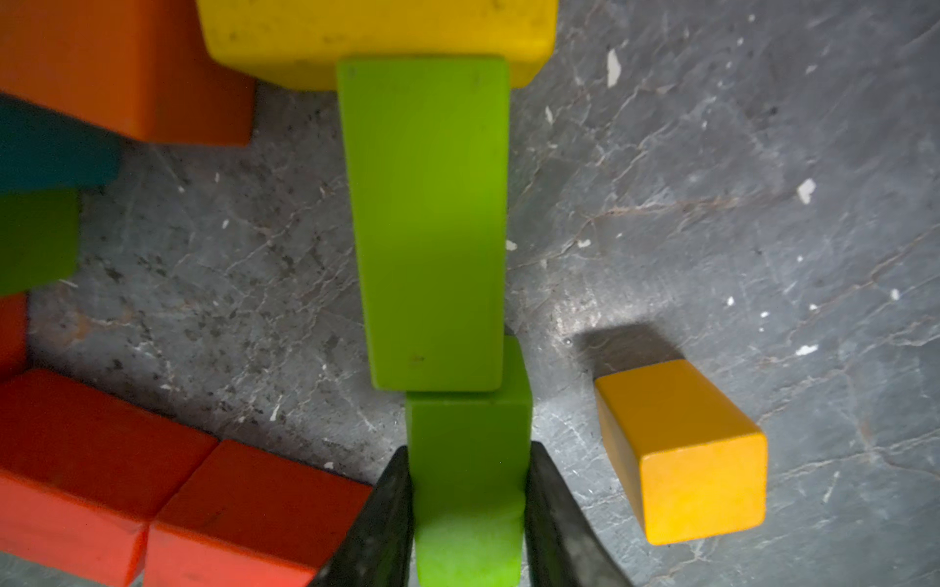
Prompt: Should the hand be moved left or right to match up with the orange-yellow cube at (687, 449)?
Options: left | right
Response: right

